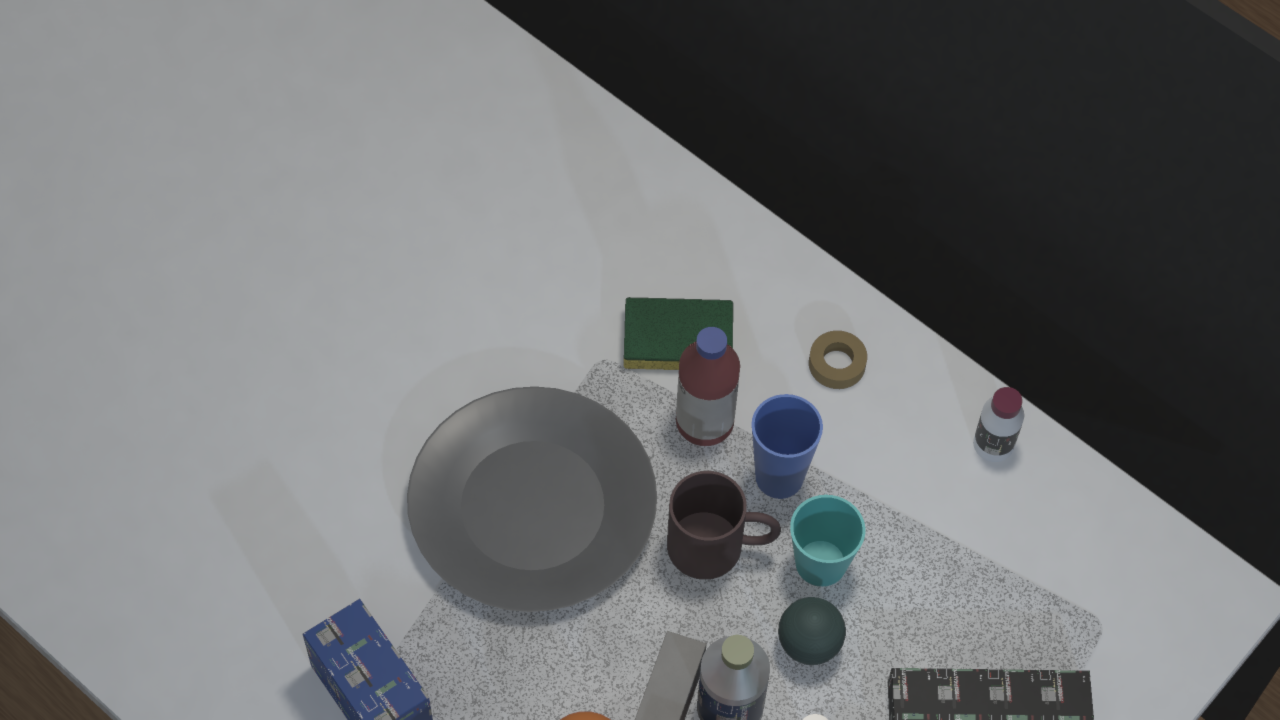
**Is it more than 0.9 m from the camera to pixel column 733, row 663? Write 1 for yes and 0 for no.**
1

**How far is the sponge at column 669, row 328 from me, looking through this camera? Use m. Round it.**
about 2.5 m

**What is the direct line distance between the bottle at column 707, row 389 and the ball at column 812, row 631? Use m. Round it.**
about 0.3 m

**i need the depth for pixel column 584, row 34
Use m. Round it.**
about 3.0 m

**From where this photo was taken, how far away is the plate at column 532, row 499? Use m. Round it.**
about 2.5 m

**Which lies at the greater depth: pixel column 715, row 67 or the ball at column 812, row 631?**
pixel column 715, row 67

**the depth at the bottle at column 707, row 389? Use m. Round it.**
about 2.4 m

